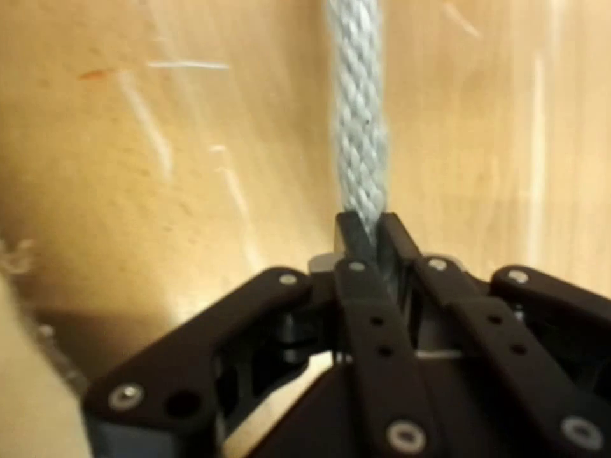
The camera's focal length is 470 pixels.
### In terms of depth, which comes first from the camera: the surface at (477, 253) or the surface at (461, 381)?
The surface at (461, 381)

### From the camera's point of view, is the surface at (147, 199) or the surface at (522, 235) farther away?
The surface at (522, 235)

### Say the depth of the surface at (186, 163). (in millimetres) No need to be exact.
180 mm

